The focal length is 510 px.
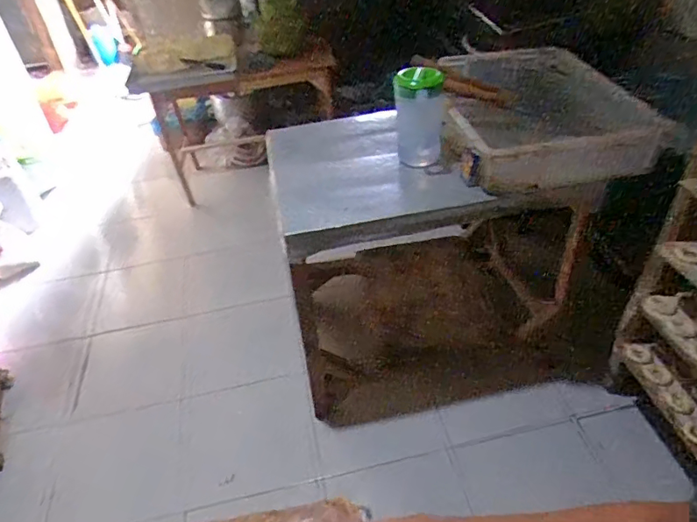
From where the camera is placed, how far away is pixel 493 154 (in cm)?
126.8

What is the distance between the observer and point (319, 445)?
1.623 metres

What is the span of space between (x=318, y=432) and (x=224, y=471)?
0.313m

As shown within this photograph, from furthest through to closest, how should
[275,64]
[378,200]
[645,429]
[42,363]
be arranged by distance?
[275,64]
[42,363]
[645,429]
[378,200]

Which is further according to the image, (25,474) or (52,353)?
(52,353)

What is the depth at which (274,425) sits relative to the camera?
164.0cm

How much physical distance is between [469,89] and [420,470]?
1202mm

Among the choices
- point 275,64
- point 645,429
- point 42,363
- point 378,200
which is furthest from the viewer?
point 275,64

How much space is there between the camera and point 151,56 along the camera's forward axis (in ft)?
7.836

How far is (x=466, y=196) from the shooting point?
1469 mm

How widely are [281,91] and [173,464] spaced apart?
1820 mm

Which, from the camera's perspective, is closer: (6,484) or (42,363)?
(6,484)

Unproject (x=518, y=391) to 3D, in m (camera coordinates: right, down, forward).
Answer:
(0.573, 0.439, 1.728)

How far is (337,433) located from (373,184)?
808mm

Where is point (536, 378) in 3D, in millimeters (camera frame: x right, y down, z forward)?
(611, 382, 1661)

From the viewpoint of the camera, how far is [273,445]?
162.1 centimetres

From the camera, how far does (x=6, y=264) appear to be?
2.401 m

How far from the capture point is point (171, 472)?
1.575m

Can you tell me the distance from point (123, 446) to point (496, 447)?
119.2 centimetres

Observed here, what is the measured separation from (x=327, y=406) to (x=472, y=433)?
49.0cm

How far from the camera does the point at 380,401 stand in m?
1.625

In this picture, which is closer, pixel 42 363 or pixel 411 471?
pixel 411 471

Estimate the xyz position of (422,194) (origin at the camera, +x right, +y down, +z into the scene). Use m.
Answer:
(0.212, -0.191, 1.478)
